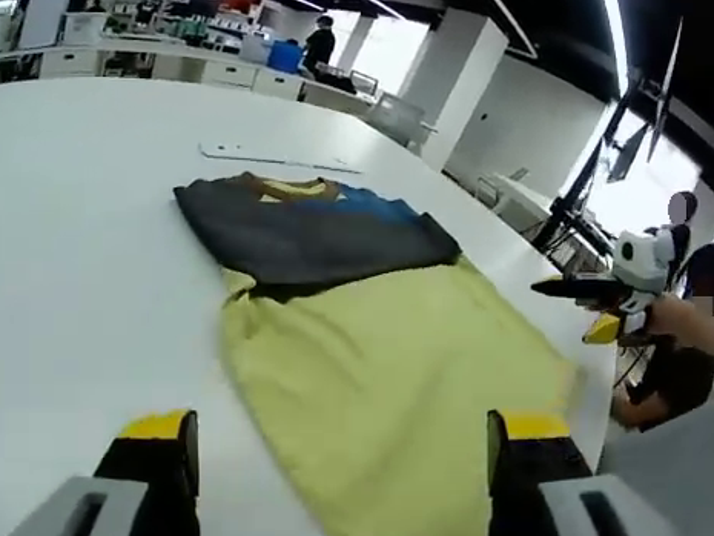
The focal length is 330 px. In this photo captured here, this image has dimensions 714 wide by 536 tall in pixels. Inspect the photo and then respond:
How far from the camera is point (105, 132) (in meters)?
0.324

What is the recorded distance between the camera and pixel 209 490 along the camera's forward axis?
0.110 m

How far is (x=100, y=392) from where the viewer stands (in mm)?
117

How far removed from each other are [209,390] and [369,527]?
0.112 metres

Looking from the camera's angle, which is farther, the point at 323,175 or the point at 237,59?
the point at 237,59

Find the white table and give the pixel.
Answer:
(2, 271)

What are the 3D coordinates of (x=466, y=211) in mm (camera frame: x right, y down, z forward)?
(246, -128, 695)

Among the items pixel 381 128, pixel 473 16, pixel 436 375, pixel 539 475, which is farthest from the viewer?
pixel 473 16

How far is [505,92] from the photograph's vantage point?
4.235m

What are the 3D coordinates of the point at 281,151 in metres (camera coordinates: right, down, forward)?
(-0.122, -0.193, 0.499)

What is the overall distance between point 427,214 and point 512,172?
15.695 ft

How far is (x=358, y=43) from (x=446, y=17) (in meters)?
2.343

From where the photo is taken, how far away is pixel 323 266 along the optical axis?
10.95 inches

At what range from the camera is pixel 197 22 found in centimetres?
375.4

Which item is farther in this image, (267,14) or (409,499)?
(267,14)

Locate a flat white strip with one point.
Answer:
(278, 158)

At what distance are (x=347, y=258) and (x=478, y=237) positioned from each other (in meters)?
0.364

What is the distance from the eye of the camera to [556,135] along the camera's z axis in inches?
152.35

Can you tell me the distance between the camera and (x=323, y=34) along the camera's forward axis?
12.376ft
